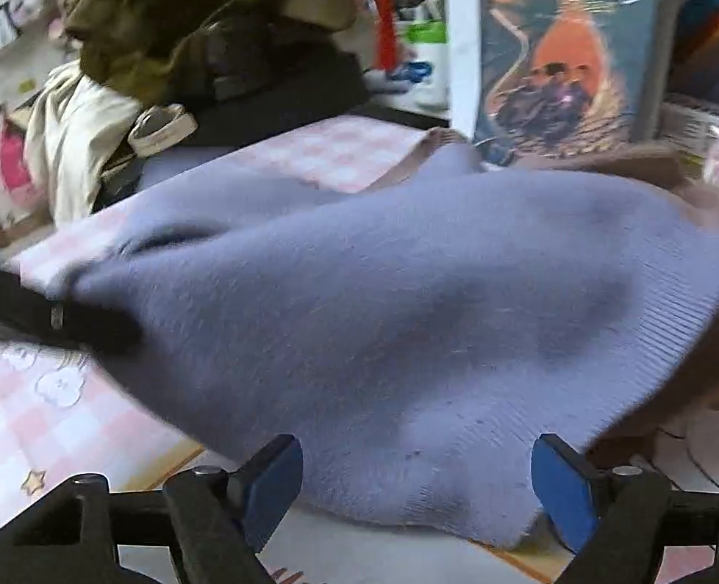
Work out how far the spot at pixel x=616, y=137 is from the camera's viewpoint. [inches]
14.6 inches
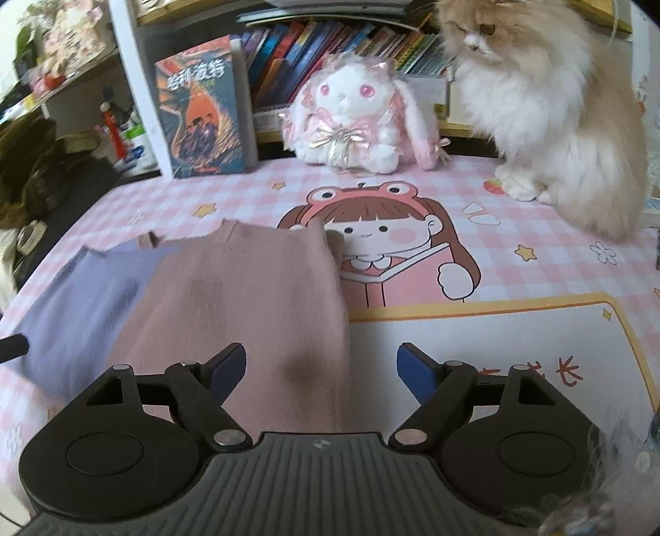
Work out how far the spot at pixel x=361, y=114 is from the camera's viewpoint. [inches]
14.2 inches
